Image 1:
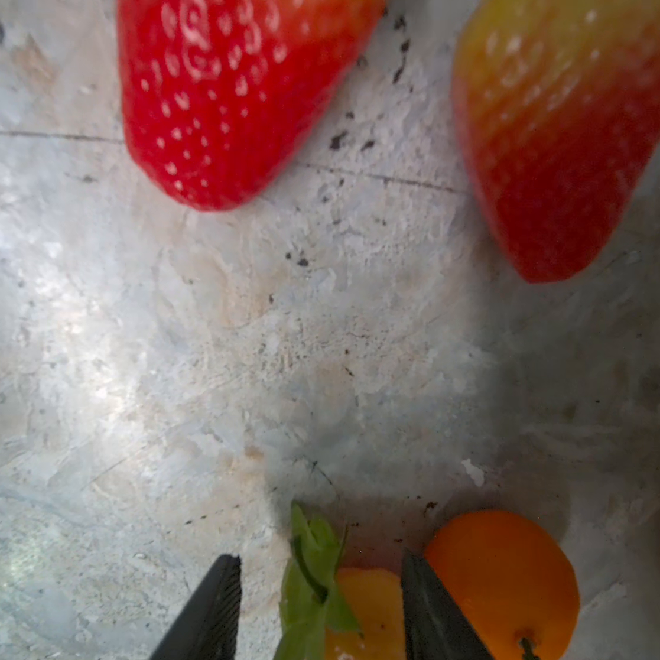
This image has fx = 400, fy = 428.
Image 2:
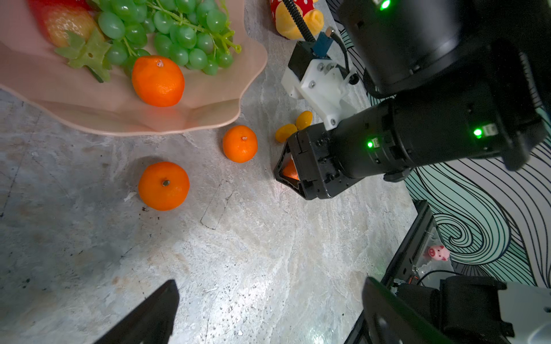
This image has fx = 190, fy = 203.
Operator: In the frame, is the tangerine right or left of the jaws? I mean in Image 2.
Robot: Left.
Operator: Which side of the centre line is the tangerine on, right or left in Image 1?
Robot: Right.
